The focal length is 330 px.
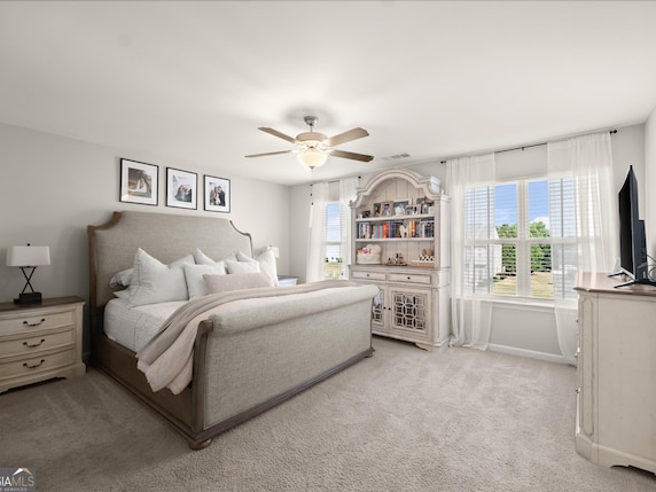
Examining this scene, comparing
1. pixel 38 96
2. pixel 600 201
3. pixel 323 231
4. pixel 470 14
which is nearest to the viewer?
pixel 470 14

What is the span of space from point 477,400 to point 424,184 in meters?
2.48

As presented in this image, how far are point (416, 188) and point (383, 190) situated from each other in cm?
72

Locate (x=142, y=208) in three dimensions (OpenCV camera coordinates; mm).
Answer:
(-2366, -482, 4219)

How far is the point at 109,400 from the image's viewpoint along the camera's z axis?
2.71m

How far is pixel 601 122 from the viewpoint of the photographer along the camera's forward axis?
311 centimetres

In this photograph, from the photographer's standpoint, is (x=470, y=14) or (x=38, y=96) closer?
(x=470, y=14)

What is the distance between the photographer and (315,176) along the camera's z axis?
5474 mm

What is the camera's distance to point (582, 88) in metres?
2.49

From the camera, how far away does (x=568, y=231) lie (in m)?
3.55

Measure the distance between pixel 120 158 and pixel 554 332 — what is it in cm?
542

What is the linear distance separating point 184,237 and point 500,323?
4.16 metres

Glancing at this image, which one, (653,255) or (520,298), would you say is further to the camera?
(520,298)

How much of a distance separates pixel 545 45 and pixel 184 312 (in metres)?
2.89

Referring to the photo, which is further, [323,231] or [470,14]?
[323,231]

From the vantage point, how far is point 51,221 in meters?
3.49

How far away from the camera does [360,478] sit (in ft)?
6.02

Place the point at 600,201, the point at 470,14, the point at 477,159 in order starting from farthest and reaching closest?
the point at 477,159 > the point at 600,201 > the point at 470,14

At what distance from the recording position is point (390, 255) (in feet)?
16.3

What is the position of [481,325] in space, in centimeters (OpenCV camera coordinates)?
(190, 98, 409)

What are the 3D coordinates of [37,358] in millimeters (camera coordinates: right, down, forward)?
(-2643, 1022, 3007)

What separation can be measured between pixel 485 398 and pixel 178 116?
3.68 meters

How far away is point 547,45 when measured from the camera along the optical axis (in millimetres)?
1968
